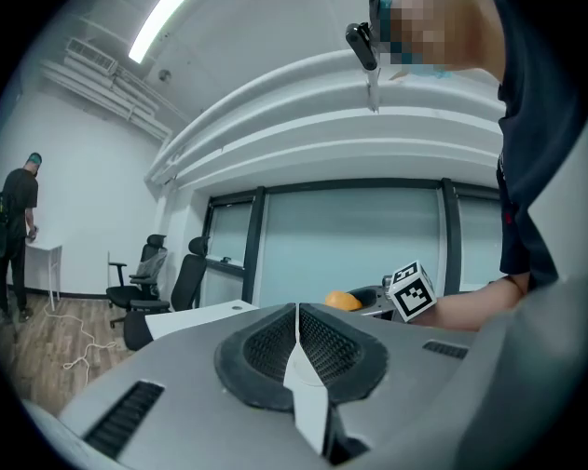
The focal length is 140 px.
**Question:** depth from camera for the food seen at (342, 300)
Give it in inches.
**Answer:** Around 11.0 inches.

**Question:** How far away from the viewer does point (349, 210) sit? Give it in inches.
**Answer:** Maybe 44.1 inches.

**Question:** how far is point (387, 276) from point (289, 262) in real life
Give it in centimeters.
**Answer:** Roughly 106.5 centimeters.

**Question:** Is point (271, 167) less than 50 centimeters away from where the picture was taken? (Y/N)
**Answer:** N

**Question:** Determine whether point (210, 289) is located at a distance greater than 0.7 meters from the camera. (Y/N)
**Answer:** Y

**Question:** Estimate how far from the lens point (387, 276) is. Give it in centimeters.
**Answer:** Its depth is about 25.8 centimeters.

